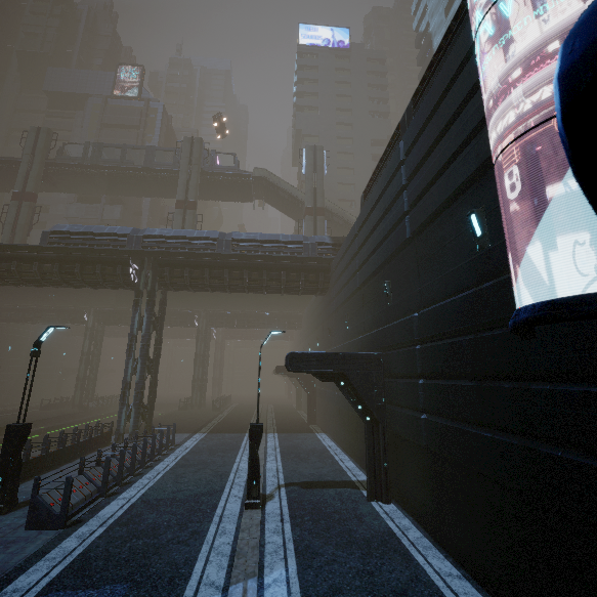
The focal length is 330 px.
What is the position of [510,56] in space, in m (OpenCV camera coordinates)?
(3.87, -4.42, 5.88)

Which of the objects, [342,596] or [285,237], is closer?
[342,596]

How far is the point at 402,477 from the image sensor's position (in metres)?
10.8

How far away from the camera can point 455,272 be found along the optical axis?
7949 mm

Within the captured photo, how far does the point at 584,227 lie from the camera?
4.68m

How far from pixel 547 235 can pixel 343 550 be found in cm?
824

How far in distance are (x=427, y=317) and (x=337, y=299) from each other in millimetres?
12092

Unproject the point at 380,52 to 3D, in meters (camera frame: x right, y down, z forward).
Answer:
(15.57, -46.80, 61.06)

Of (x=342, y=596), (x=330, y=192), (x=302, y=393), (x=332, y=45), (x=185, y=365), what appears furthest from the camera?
(x=185, y=365)

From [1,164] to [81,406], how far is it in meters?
28.7

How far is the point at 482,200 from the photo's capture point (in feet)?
22.8

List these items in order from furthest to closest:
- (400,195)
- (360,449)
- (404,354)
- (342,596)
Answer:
(360,449)
(400,195)
(404,354)
(342,596)

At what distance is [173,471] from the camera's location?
1445cm

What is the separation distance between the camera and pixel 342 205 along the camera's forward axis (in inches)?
2115

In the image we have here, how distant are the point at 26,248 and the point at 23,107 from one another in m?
66.1

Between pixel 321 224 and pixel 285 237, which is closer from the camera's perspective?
pixel 285 237

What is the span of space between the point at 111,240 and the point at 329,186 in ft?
128

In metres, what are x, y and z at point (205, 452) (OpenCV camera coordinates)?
(-5.09, 8.36, 18.13)

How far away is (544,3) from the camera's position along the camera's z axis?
5.14 meters

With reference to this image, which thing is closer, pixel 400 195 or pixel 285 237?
pixel 400 195

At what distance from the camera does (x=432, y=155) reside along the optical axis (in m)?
8.74

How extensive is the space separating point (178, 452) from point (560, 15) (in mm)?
21035

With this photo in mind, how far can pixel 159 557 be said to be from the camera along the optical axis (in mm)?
7719
